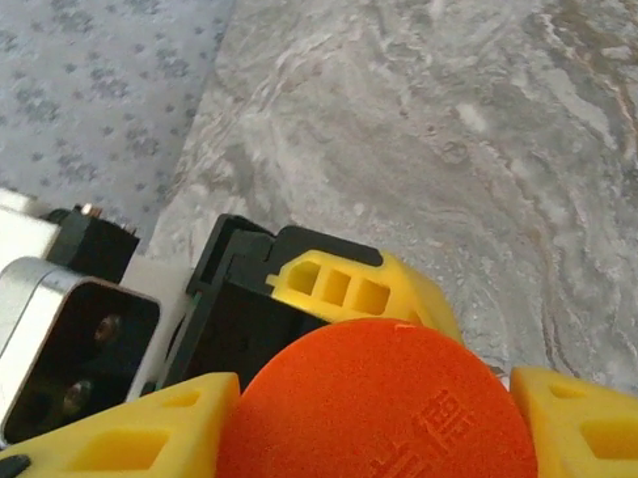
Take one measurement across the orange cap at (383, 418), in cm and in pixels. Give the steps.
True size ~ 4.6 cm
Endpoints: (231, 418), (522, 418)
Size in pixels = 522 - 231 = 291 px
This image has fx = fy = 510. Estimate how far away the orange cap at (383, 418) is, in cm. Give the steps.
Distance = focal length * true size / size in pixels = 510 * 4.6 / 291 = 8.1 cm
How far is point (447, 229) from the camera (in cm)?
34.1
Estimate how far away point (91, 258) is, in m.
0.14
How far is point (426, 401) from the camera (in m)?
0.08
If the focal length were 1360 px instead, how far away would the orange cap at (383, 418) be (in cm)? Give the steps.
Distance = focal length * true size / size in pixels = 1360 * 4.6 / 291 = 21.5 cm
